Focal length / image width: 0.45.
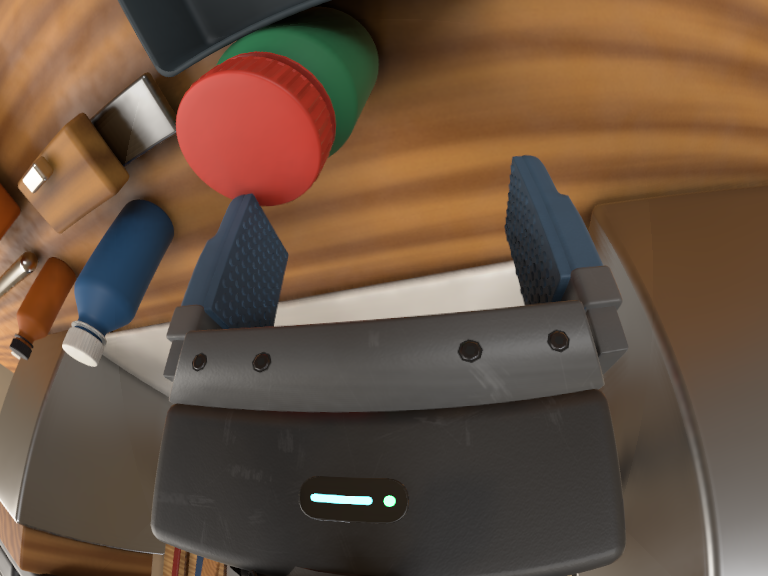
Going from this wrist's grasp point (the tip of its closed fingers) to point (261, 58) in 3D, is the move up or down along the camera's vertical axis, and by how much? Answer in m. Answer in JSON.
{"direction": "up", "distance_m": 0.042}

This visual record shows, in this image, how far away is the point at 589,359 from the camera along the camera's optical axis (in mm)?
56

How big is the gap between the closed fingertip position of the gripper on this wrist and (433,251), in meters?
0.152

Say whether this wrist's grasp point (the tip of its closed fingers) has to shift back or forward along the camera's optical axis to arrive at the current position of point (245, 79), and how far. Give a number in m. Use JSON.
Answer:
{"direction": "back", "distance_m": 0.046}

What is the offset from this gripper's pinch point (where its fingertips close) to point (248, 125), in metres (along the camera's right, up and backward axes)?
(-0.044, 0.022, 0.033)

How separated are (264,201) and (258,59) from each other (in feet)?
0.176

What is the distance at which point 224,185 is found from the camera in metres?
0.118

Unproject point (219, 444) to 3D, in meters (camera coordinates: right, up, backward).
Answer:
(-0.033, -0.032, -0.059)

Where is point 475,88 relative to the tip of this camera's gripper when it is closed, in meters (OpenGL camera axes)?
(0.052, 0.084, -0.040)

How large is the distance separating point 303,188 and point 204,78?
5.2cm

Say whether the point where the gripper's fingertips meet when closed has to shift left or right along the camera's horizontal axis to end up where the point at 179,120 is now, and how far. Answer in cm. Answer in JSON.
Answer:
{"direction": "left", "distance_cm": 7.1}

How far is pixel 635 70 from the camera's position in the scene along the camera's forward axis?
0.141 m

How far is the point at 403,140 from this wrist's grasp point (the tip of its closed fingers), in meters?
0.093

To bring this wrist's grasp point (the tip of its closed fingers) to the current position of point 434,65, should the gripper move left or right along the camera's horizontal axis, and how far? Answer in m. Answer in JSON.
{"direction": "right", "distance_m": 0.027}

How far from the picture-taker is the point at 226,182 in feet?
0.382

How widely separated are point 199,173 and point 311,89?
55mm

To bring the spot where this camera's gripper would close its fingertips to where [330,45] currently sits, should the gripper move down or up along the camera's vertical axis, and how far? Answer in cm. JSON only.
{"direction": "up", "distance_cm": 5.8}

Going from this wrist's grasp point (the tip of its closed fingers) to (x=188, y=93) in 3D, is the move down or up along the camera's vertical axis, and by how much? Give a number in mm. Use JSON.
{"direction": "up", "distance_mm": 32}

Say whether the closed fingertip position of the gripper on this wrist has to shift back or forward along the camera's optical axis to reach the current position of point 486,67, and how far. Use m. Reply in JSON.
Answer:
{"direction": "forward", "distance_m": 0.029}

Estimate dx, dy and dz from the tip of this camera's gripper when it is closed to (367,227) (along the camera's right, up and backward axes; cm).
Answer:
(-1.3, 1.5, -12.7)
